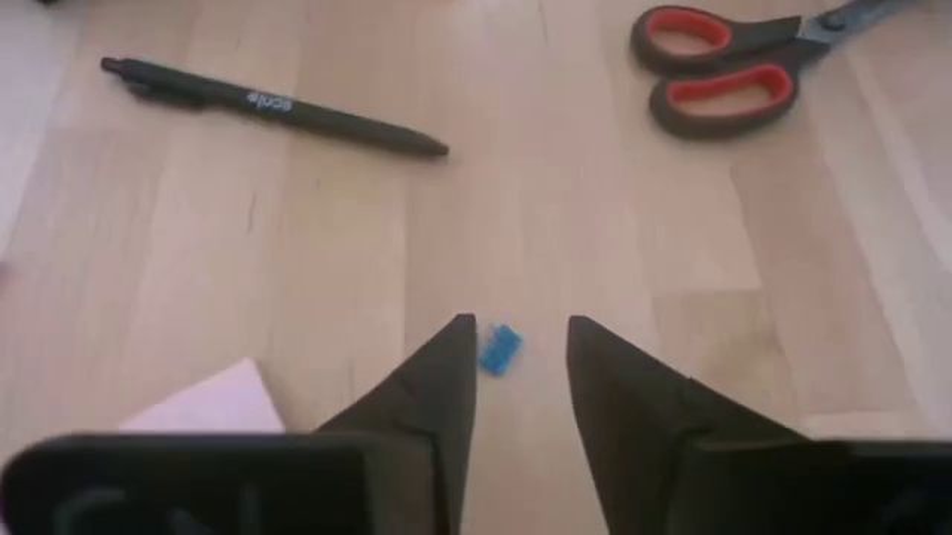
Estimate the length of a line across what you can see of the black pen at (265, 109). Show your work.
True size ~ 14.3 cm
Edge pixels: (102, 68), (444, 155)
Size in the image = sqrt((444 - 102)**2 + (155 - 68)**2) = 353 px
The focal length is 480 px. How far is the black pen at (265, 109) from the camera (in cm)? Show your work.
Depth = focal length * true size / size in the image = 480 * 14.3 / 353 = 19.4 cm
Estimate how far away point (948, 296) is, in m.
0.195
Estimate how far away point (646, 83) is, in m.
0.225
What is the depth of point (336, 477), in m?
0.034
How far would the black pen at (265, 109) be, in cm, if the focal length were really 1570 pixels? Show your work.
Depth = focal length * true size / size in the image = 1570 * 14.3 / 353 = 63.6 cm
